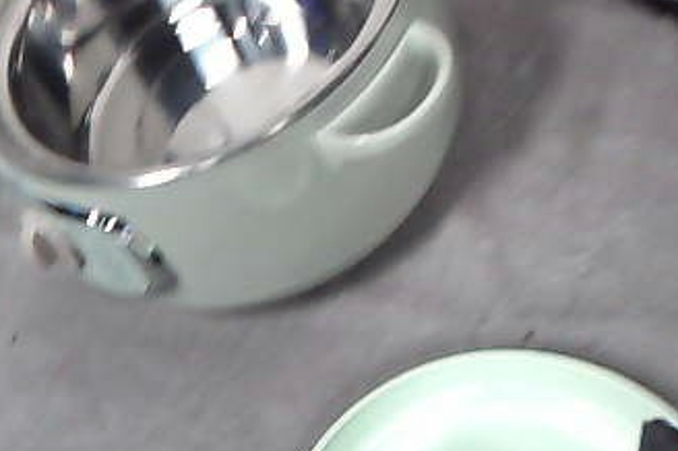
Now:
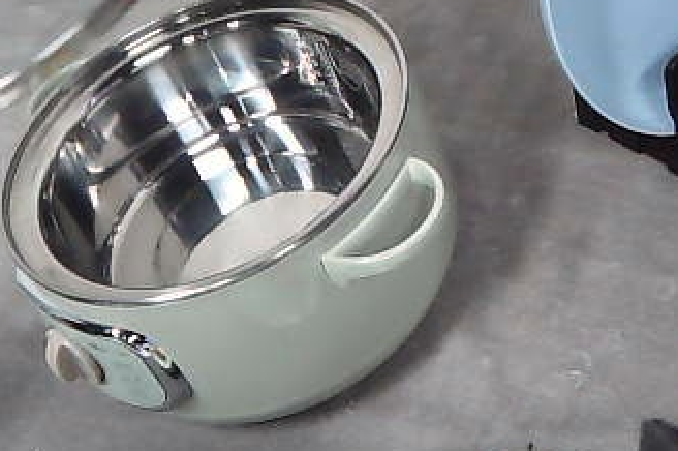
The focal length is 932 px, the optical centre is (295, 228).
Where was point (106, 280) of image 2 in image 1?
[84, 157]
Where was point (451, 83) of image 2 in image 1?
out of view
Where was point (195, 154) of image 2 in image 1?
[177, 16]
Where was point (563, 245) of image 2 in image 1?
[573, 119]
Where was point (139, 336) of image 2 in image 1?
[119, 219]
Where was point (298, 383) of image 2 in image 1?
[287, 270]
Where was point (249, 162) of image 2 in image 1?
[236, 26]
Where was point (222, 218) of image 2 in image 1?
[207, 89]
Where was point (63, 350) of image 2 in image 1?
[39, 236]
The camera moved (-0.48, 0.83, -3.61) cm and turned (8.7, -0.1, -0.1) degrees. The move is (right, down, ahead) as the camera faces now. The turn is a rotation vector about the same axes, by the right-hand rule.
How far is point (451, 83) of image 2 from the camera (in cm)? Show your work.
Match in image 1: out of view, so can't triangulate
Depth ~ 66.7 cm
